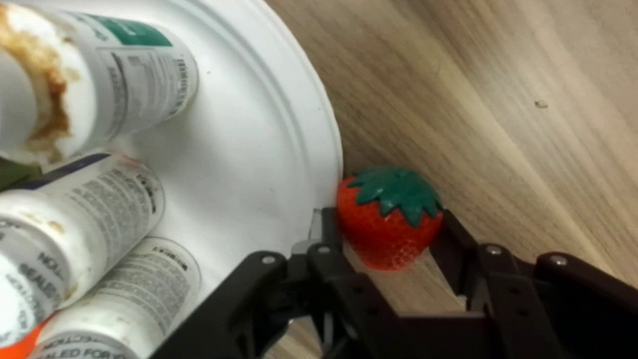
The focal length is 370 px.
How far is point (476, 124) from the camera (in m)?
0.168
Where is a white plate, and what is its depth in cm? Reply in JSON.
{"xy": [244, 160], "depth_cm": 17.5}
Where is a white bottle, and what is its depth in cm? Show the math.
Pixel: (78, 215)
Edges: (24, 183), (94, 285)
Apparent size = √((94 - 24)² + (285 - 183)²) = 124 px
Physical size ≈ 4.3 cm
Distance = focal length · physical size / apparent size = 370 · 4.3 / 124 = 12.8 cm
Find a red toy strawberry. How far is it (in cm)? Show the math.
Pixel: (389, 202)
Edges: (359, 172), (419, 255)
Apparent size = √((419 - 359)² + (255 - 172)²) = 102 px
Physical size ≈ 4.3 cm
Distance = focal length · physical size / apparent size = 370 · 4.3 / 102 = 15.6 cm
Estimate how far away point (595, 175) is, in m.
0.175
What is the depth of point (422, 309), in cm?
20.4
